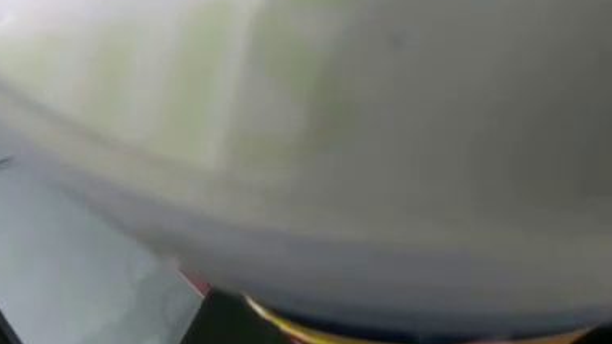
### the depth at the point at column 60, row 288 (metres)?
About 1.36 m from the camera.

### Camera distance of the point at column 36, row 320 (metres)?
Somewhere near 1.33 m.

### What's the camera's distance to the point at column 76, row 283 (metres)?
Somewhere near 1.35 m.

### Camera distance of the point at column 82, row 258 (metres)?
About 1.37 m.

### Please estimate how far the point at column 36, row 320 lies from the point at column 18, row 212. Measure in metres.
Roughly 0.29 m.

